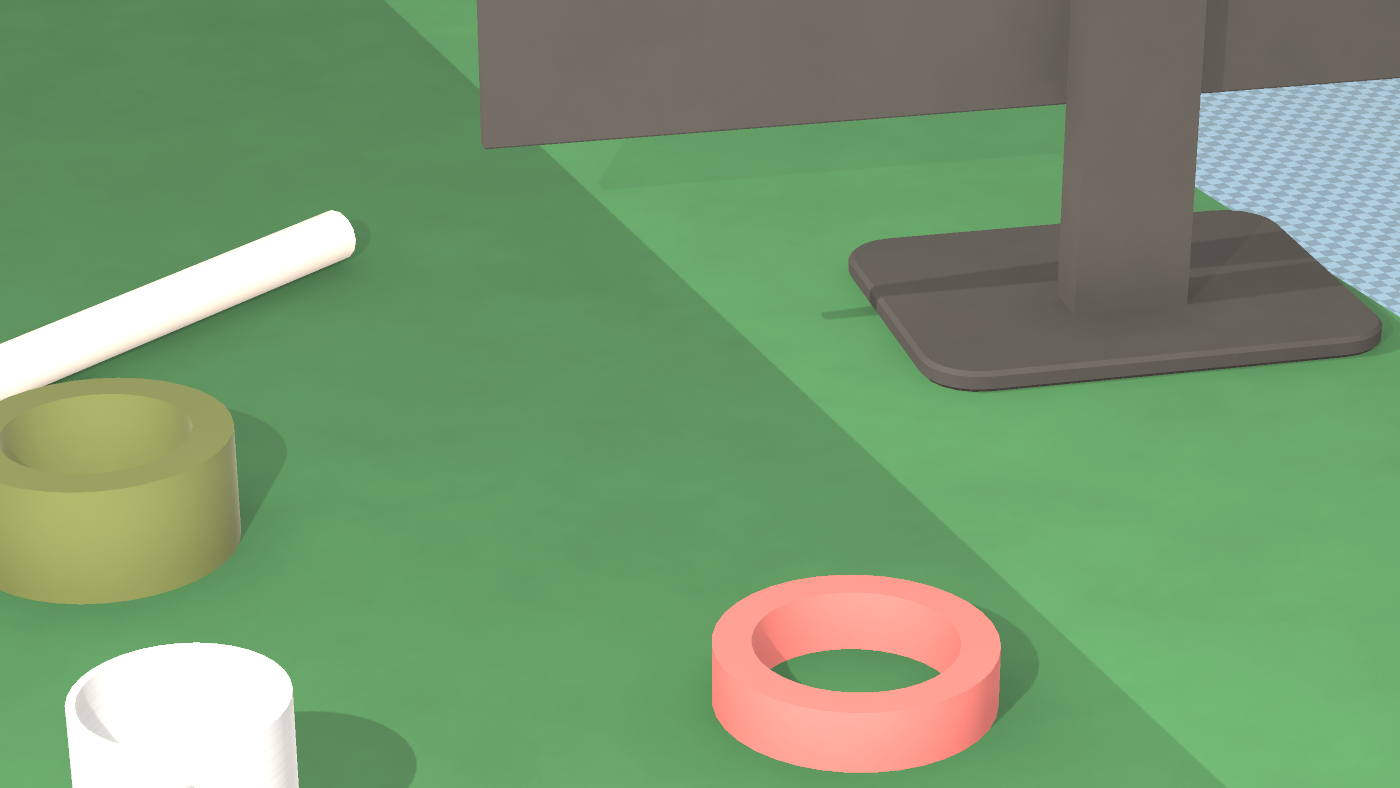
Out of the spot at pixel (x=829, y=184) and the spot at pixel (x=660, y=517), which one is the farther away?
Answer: The spot at pixel (x=829, y=184).
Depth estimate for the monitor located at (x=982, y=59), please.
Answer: 1.44 metres.
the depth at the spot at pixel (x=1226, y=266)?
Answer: 1.53 metres.
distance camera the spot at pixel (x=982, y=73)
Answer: 1.44 metres.
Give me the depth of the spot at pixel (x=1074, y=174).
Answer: 1.45 metres.
